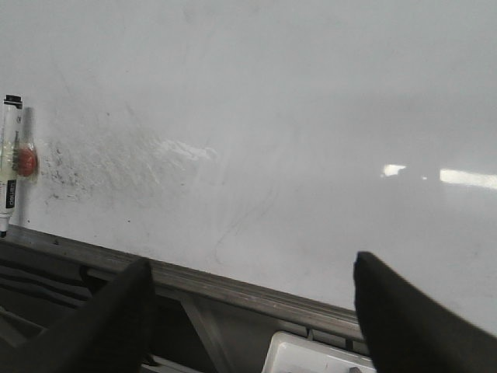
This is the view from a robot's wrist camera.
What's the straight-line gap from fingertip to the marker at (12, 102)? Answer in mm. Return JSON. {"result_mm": 355}
